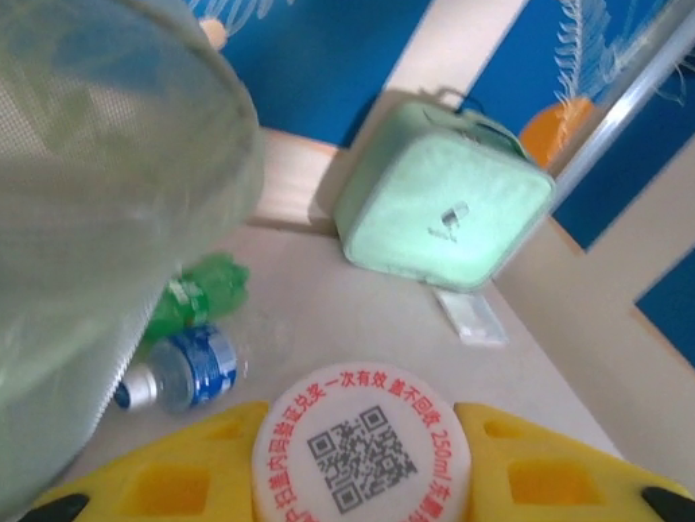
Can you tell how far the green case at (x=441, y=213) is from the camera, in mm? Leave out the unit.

708

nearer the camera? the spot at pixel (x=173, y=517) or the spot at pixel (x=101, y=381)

spot at pixel (x=173, y=517)

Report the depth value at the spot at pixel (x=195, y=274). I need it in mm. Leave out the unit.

497

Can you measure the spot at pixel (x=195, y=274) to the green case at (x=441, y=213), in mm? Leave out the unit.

349

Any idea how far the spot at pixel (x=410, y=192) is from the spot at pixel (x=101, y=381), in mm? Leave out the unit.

461

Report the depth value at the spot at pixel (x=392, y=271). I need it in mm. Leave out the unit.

765

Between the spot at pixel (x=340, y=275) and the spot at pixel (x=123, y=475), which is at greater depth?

spot at pixel (x=340, y=275)

